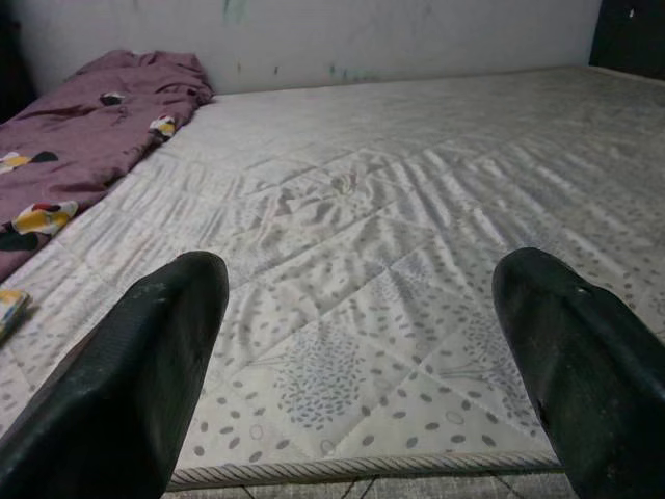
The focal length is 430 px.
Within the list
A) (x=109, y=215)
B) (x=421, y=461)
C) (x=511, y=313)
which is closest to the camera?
(x=511, y=313)

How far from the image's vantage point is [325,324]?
36.4cm

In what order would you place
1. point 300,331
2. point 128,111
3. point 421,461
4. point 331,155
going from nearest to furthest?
point 421,461 < point 300,331 < point 331,155 < point 128,111

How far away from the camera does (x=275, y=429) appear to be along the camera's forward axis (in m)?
0.278

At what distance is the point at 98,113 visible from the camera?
104.5 centimetres

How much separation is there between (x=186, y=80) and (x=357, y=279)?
105.5 centimetres

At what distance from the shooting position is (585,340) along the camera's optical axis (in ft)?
0.222

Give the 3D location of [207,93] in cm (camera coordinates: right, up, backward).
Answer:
(-36.9, 45.9, -123.6)

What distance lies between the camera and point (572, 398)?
73 millimetres

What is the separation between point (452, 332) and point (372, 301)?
0.077 m

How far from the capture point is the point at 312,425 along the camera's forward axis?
10.98 inches

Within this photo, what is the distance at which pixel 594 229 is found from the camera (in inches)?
18.50

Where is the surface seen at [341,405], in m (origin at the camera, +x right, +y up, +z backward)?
(0.005, -0.106, -0.290)

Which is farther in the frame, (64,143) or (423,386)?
(64,143)

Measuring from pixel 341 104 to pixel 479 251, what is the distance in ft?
2.557

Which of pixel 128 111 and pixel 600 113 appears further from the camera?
pixel 128 111

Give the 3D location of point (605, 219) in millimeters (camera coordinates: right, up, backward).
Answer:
(313, 36, -488)

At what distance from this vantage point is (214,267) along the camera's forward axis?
96mm

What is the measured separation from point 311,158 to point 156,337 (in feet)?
2.326

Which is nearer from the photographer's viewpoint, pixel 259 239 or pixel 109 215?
pixel 259 239

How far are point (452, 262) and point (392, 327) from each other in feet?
0.390

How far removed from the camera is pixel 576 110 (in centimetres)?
91.5

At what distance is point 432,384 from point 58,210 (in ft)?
1.834
